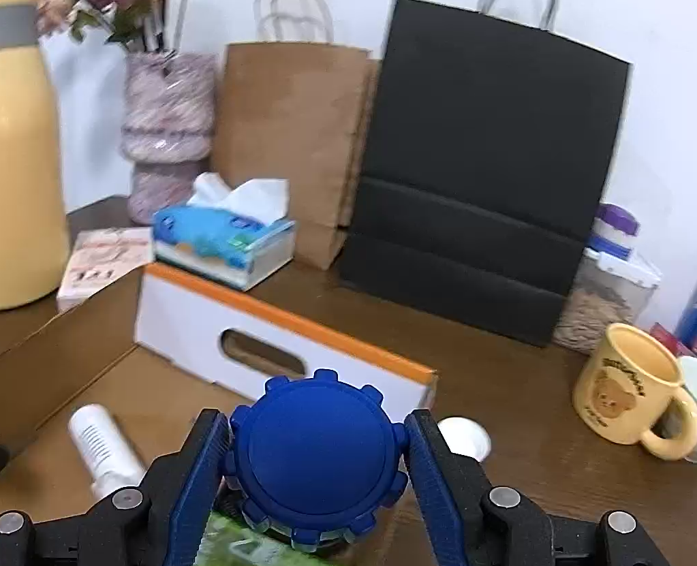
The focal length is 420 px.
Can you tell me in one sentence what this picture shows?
A robot gripper holds a round blue object with a knobbed edge above an open cardboard box on a brown table, with paper bags, a tissue box, a vase and a yellow mug behind it.
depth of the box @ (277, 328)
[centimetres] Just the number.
26.4
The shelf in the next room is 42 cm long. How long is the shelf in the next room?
It is 42 cm long.
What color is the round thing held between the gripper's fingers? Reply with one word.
Blue
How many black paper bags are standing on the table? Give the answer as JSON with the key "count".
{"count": 1}
